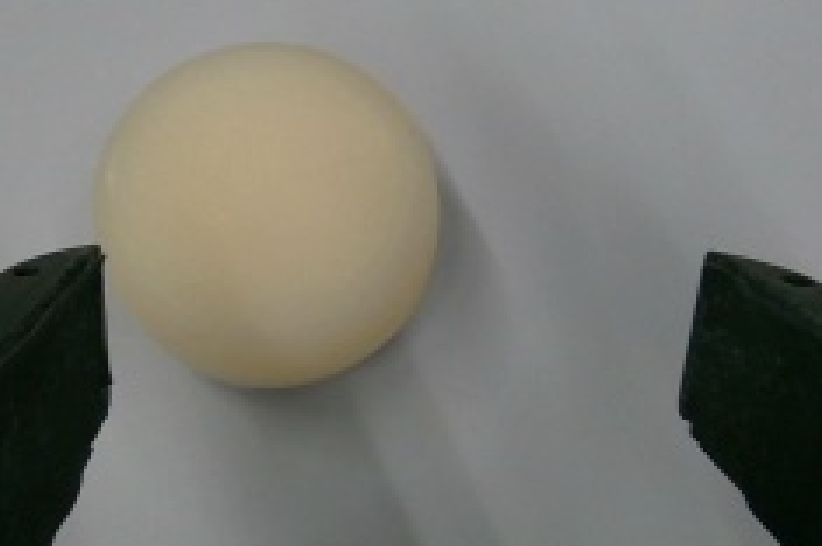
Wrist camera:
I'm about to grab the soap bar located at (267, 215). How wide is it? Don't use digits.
six centimetres

